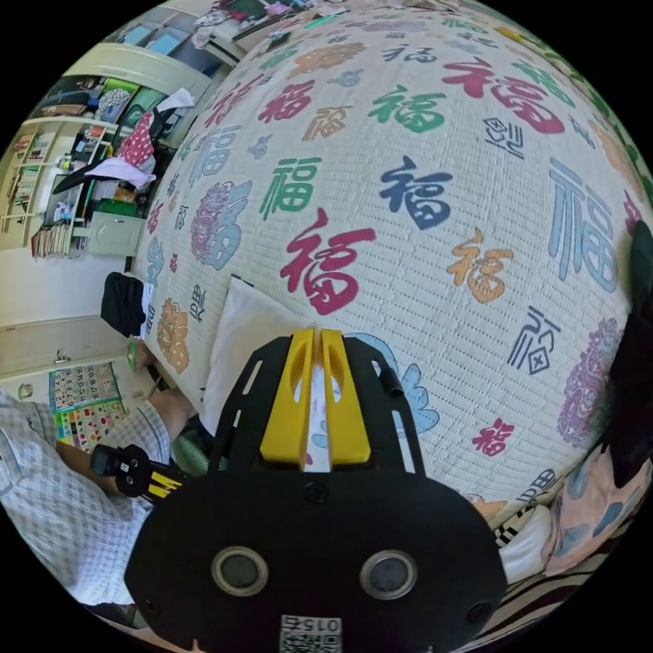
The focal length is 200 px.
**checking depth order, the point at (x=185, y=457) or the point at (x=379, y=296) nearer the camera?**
point at (x=379, y=296)

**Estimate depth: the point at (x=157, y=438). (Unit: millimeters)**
351

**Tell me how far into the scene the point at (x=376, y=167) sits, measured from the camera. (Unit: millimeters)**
179

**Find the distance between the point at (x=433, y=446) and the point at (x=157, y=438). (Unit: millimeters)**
579

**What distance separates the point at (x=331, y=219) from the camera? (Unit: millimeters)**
206

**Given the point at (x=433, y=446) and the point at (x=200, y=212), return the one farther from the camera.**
point at (x=200, y=212)

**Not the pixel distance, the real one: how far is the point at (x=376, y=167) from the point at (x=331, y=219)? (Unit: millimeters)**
77

